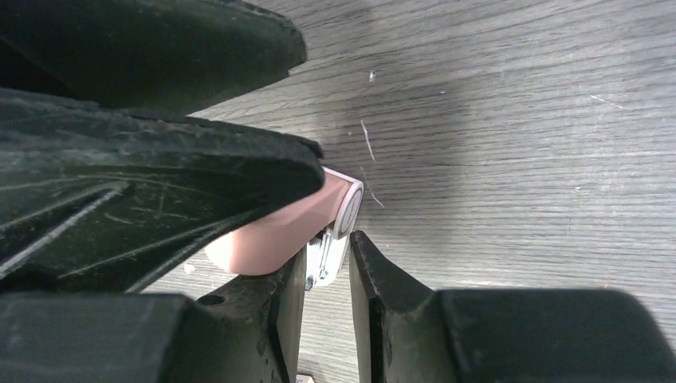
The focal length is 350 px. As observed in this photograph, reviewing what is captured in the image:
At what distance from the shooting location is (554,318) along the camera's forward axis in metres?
0.032

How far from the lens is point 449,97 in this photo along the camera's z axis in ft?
0.396

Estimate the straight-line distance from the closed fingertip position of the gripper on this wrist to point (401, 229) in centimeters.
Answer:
3.2

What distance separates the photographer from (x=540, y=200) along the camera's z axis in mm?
122

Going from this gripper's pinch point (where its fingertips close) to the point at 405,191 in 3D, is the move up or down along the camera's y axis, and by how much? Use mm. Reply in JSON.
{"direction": "up", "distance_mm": 20}

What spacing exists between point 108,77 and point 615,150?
0.148 meters

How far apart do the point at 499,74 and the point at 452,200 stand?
0.048 metres

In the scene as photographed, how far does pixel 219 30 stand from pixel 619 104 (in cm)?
11.5

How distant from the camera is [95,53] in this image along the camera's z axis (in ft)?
0.257

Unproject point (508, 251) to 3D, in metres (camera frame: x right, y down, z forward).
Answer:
(0.068, 0.022, 0.135)

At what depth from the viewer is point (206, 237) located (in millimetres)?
75

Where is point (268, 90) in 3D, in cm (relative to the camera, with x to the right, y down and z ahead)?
(-2.8, -4.5, 14.8)

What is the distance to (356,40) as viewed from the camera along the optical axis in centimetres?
12.5

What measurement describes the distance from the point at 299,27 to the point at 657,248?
0.147 m

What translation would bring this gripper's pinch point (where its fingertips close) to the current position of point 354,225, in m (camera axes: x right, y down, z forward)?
(0.012, -0.005, 0.008)

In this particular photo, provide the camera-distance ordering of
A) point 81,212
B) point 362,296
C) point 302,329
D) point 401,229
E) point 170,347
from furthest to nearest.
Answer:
point 302,329
point 401,229
point 362,296
point 81,212
point 170,347

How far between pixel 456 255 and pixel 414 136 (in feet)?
0.175

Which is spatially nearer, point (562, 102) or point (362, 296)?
point (362, 296)

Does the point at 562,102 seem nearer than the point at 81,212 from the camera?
No

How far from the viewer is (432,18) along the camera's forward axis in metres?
0.113

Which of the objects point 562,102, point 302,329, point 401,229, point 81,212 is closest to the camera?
point 81,212

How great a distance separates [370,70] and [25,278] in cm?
11.5

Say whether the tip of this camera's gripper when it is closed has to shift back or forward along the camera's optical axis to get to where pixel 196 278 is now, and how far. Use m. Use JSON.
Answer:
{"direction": "forward", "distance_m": 0.074}

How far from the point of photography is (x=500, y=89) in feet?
0.373

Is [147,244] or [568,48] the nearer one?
[147,244]

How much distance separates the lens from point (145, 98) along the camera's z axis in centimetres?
9.1

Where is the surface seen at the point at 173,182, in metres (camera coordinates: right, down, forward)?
(-0.028, -0.002, 0.060)
